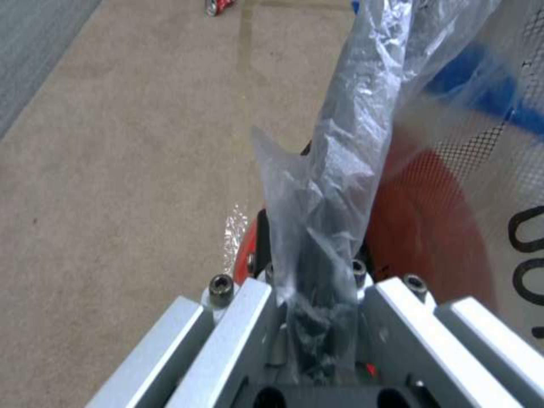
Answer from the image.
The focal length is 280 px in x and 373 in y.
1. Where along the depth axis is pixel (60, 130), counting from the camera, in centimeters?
About 63.8 centimeters.
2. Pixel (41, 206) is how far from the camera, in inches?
About 20.8 inches.
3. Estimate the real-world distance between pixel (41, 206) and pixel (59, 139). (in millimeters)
About 152 millimeters.
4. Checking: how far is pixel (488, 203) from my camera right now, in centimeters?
About 18.6 centimeters.
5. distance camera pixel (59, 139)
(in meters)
About 0.623 meters.
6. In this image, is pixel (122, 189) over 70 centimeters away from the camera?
No.
